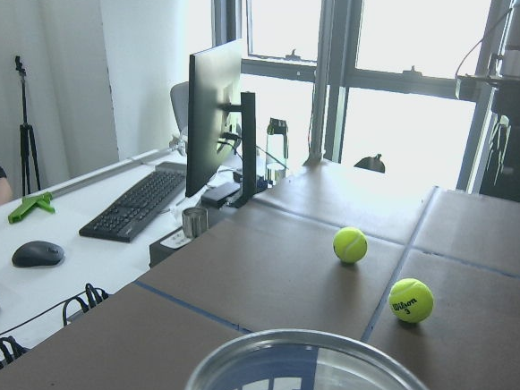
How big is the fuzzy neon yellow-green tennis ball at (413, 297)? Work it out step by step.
True size ≈ 6.6 cm
Edge pixels: (396, 315), (426, 285)
Size in pixels = √((426 − 396)² + (315 − 285)²) = 42 px
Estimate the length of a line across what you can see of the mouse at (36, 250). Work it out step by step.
True size ≈ 6.0 cm
Edge pixels: (36, 240), (38, 265)
Size in pixels = √((38 − 36)² + (265 − 240)²) = 25 px
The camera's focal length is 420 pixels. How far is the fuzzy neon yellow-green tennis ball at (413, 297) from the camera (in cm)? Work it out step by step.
Distance = focal length × true size / size in pixels = 420 × 6.6 / 42 = 66.0 cm
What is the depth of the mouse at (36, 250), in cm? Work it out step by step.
Distance = focal length × true size / size in pixels = 420 × 6.0 / 25 = 100.8 cm
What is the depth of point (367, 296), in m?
0.727
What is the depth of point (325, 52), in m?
1.243
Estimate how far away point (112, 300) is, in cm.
68.5
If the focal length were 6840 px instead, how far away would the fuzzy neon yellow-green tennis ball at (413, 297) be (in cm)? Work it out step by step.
Distance = focal length × true size / size in pixels = 6840 × 6.6 / 42 = 1074.9 cm
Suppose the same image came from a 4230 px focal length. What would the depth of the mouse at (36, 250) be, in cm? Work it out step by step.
Distance = focal length × true size / size in pixels = 4230 × 6.0 / 25 = 1015.2 cm
